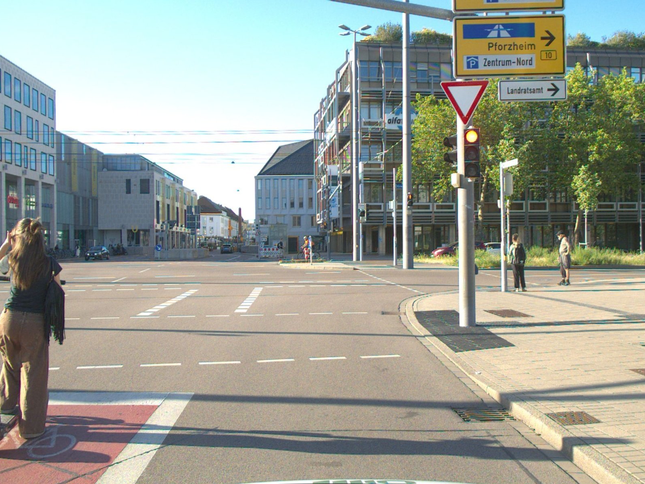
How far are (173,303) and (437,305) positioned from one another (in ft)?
20.1

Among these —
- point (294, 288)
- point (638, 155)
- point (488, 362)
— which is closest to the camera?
point (488, 362)

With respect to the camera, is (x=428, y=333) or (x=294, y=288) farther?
(x=294, y=288)

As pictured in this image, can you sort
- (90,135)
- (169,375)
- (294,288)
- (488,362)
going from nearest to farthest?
1. (169,375)
2. (488,362)
3. (294,288)
4. (90,135)

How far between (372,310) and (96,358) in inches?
264

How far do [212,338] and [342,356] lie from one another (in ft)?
7.70

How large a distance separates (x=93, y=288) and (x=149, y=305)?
570 cm

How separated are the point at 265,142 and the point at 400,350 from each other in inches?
1154

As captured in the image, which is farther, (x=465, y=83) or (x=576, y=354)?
(x=465, y=83)

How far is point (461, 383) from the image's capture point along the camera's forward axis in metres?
7.12

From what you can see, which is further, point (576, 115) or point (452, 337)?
point (576, 115)

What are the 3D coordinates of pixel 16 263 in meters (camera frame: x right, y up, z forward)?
(-2.32, -0.15, 4.96)

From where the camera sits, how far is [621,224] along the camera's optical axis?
7639 cm

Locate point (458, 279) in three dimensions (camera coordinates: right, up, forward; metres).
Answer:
(4.97, -1.30, 23.64)

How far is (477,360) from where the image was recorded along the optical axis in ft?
26.8

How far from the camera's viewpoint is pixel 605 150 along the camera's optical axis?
179 feet

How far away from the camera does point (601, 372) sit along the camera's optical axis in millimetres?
7127

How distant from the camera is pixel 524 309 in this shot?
44.9 ft

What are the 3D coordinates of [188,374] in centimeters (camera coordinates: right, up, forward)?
(-151, -142, 734)

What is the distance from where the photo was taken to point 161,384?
6.79 meters

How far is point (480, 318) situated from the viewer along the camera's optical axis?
12.1 meters

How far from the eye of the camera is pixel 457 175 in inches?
2624

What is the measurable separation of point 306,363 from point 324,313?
17.2 ft
